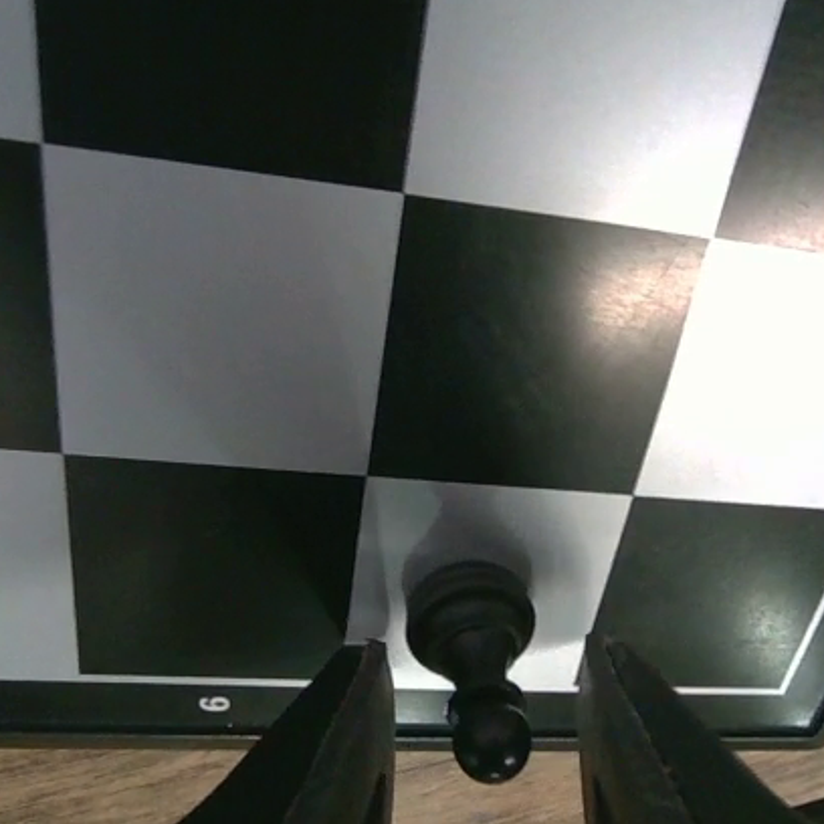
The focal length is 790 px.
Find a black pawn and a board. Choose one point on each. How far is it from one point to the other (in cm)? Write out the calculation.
Black pawn: pixel (471, 619), depth: about 9.2 cm
Board: pixel (297, 259), depth: about 7.6 cm
Gap in the image plane: about 4.2 cm
Depth gap = 9.2 - 7.6 = 1.6 cm
Distance = sqrt(gap in the image plane^2 + depth gap^2) = sqrt(4.2^2 + 1.6^2) = 4.5 cm
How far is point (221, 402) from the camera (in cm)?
8.1
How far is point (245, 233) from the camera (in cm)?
7.4
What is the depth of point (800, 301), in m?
0.085
